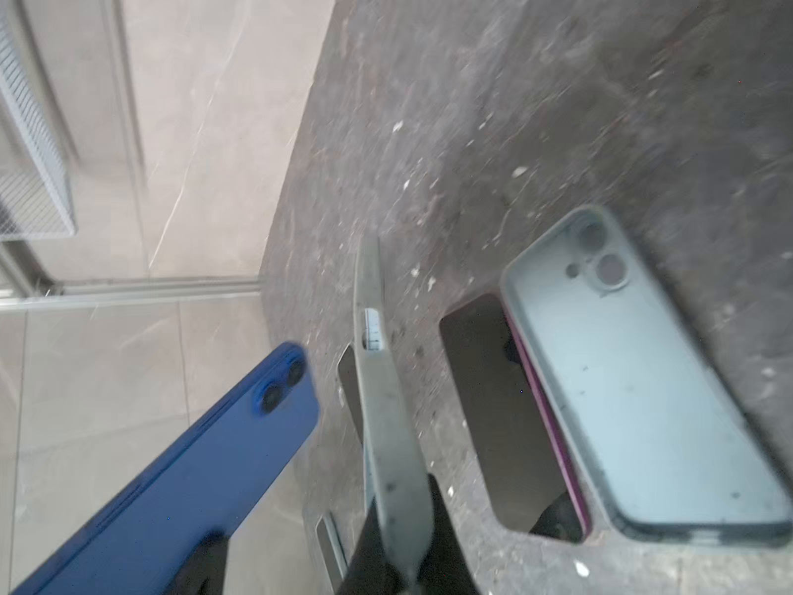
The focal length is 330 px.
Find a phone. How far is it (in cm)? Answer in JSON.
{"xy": [684, 478], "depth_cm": 15.0}
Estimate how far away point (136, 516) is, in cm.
12.5
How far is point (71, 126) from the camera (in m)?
0.45
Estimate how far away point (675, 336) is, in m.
0.15
